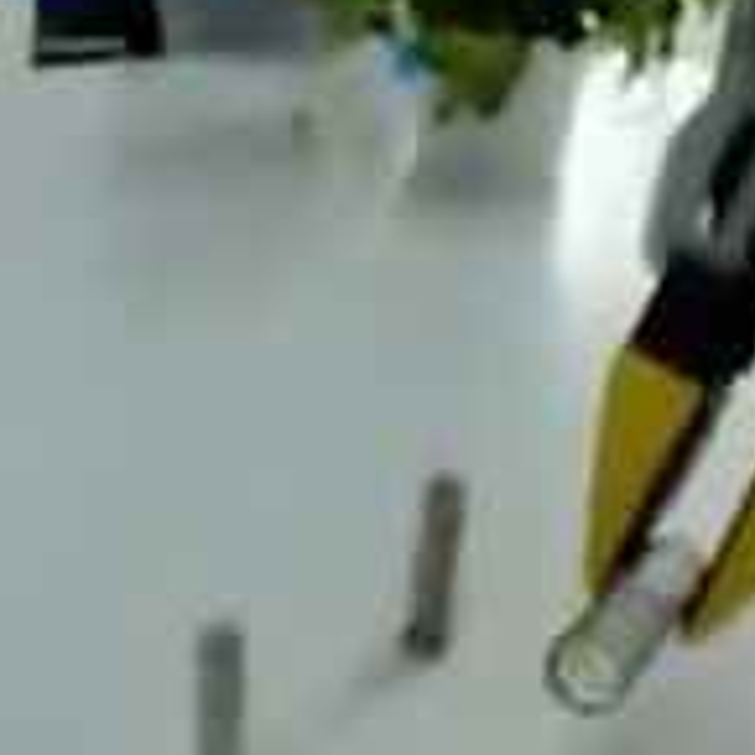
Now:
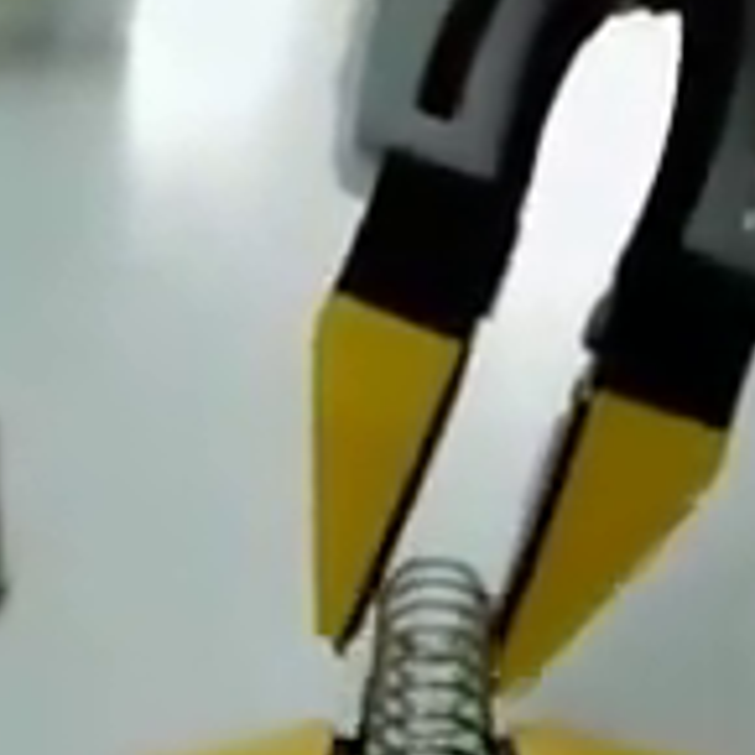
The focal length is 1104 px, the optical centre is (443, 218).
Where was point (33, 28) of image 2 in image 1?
[473, 162]
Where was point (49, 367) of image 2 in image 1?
[487, 455]
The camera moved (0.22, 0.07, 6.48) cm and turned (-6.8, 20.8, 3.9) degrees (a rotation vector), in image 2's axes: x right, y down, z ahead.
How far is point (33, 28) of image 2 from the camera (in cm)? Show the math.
Same point in image 1: (473, 162)
Lens distortion: too large to triangulate
Estimated depth ≈ 78.8 cm
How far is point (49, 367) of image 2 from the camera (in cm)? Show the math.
Same point in image 1: (487, 455)
Lens distortion: too large to triangulate
Estimated depth ≈ 36.9 cm
